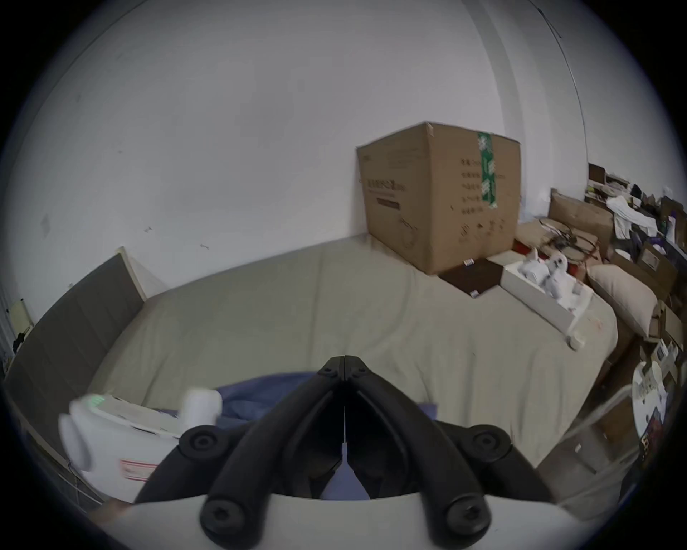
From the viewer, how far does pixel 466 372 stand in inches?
12.55

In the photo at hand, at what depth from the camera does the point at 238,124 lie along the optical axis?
2.438ft

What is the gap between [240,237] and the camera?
3.287 ft

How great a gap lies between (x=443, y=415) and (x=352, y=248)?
816mm

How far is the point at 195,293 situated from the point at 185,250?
1.011 feet

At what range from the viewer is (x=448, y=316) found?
46.7 cm

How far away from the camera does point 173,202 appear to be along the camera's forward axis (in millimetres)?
797

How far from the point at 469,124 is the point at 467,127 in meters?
0.036

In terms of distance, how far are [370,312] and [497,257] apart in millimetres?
614

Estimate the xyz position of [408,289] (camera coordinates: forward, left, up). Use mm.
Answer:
(598, -200, -44)

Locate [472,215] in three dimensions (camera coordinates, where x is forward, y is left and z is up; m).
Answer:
(0.595, -0.449, 0.207)

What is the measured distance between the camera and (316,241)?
1136 mm

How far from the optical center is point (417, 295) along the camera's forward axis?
56.6 cm

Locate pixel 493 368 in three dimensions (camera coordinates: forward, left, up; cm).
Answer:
(30.5, -29.9, -18.6)

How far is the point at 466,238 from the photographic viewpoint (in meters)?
0.629

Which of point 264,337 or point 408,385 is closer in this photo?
point 408,385

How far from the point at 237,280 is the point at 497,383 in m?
0.996

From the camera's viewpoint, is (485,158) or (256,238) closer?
(485,158)

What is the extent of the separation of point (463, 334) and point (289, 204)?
3.179 ft

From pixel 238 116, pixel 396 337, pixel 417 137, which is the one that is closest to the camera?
pixel 396 337

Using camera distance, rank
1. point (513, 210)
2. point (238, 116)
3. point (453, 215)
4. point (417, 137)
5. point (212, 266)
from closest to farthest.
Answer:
point (417, 137) < point (453, 215) < point (513, 210) < point (238, 116) < point (212, 266)

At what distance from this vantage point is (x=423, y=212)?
0.603m

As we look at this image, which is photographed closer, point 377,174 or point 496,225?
point 496,225
